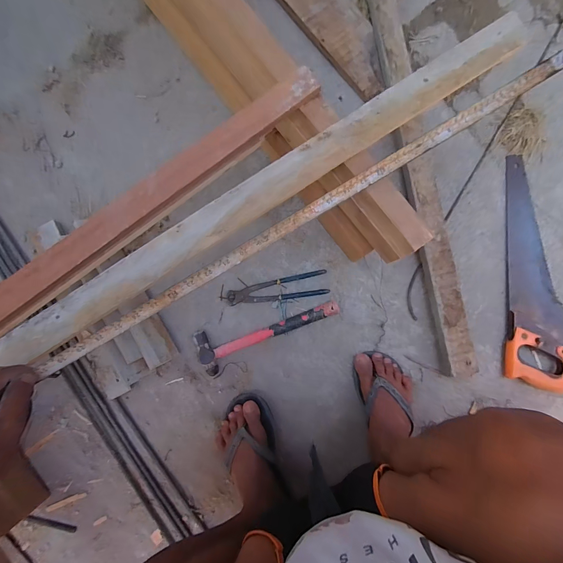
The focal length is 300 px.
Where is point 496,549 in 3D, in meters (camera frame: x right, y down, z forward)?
(0.145, 0.181, 0.201)

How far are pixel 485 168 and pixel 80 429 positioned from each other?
1046 millimetres

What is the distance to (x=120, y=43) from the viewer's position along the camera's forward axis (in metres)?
0.711

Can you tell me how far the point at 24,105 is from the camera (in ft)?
2.279

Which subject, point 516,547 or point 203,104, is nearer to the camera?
point 516,547

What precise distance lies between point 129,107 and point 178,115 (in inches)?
4.49

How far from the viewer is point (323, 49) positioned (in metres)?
0.697

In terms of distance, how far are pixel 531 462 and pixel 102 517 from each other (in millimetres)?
757

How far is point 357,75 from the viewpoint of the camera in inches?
27.16

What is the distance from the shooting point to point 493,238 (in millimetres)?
671

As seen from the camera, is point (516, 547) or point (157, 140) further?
point (157, 140)

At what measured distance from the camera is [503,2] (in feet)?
2.319

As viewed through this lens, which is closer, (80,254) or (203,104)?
(80,254)

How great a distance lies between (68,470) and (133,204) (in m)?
0.580

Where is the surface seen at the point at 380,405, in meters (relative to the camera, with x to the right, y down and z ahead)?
(0.193, 0.244, 0.589)

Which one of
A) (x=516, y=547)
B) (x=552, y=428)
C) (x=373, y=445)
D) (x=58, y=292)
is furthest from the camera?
(x=373, y=445)

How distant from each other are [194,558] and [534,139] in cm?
97.2

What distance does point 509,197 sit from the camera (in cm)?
68.4

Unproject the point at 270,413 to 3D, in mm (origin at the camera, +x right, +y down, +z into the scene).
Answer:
(-22, 274, 621)

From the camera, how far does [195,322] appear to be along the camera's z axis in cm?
65.8

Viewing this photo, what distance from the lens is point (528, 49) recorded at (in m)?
0.701

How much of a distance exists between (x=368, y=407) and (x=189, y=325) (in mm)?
409

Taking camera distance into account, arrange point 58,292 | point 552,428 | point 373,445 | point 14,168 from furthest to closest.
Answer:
point 14,168
point 373,445
point 58,292
point 552,428
